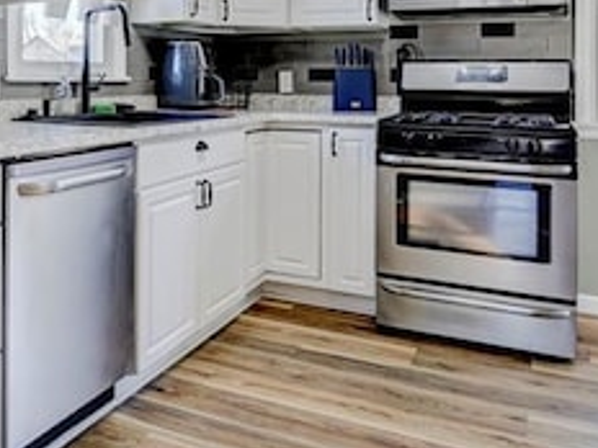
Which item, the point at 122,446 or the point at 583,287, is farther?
the point at 583,287

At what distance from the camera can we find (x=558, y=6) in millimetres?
3316

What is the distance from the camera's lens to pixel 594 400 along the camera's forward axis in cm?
278

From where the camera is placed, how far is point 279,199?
3.50 meters

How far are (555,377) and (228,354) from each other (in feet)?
4.07

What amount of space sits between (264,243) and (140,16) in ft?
4.20

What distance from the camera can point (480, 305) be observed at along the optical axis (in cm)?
318

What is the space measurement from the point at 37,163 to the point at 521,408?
6.05 feet

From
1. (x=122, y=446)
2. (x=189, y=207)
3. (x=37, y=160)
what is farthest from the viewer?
(x=189, y=207)

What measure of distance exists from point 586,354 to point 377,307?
2.74ft

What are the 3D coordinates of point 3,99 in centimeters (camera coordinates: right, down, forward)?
(-114, -48, 252)

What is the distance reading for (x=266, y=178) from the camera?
3.48 metres

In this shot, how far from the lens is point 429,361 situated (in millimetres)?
3047

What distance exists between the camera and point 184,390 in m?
2.60

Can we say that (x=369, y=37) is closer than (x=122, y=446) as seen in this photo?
No

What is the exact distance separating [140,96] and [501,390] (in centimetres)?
206

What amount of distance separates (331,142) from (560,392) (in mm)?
1360

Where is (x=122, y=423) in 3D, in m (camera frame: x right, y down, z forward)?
(-0.59, 0.64, 2.31)

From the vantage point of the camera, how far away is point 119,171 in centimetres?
215

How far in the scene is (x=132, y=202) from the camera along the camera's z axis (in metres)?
2.25

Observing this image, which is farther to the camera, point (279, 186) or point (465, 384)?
point (279, 186)

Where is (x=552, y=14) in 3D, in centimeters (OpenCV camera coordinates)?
(118, -103, 353)

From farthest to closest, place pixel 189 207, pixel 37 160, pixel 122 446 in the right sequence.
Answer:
pixel 189 207 → pixel 122 446 → pixel 37 160
